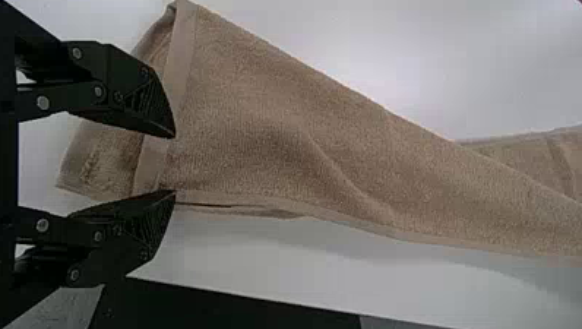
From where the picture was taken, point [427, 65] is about 38.9cm away.
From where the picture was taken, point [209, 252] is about 24.1cm away.
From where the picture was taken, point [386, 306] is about 29.7cm away.
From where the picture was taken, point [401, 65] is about 36.8cm away.
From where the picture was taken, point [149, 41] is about 25.0cm away.
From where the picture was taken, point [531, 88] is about 47.9cm away.
